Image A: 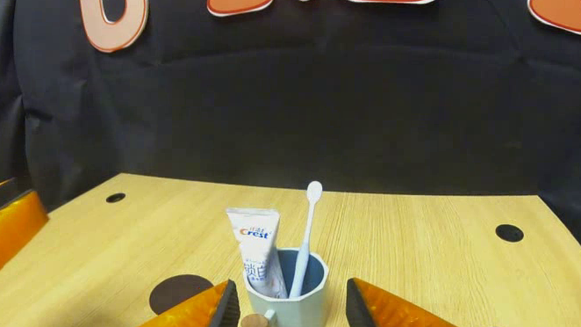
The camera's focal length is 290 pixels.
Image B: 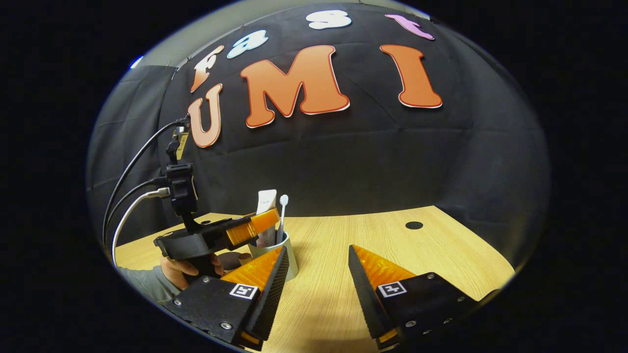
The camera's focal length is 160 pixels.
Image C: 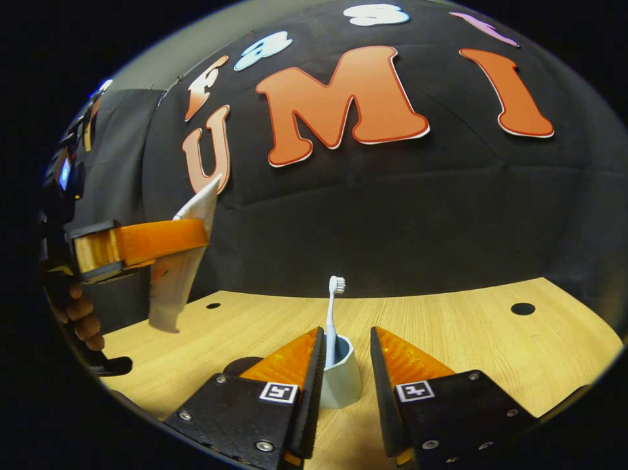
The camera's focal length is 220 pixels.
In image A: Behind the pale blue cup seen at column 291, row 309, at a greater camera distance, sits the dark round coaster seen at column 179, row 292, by 11.6 centimeters.
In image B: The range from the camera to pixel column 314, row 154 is 48.9 centimeters.
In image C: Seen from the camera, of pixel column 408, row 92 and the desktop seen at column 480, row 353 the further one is pixel column 408, row 92.
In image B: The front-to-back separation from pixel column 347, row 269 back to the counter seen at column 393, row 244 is 5.1 centimeters.
